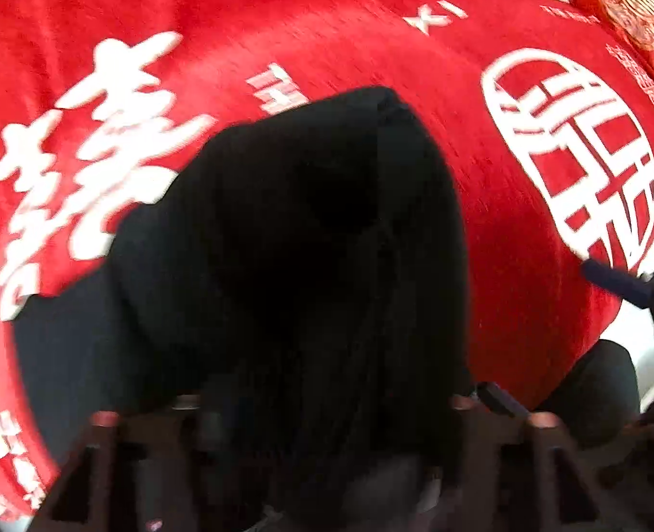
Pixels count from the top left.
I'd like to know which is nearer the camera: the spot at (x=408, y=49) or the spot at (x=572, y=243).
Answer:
spot at (x=572, y=243)
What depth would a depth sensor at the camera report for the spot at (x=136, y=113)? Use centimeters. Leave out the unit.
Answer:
23.5
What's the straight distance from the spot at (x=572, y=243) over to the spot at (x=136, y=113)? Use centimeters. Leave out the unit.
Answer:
41.7
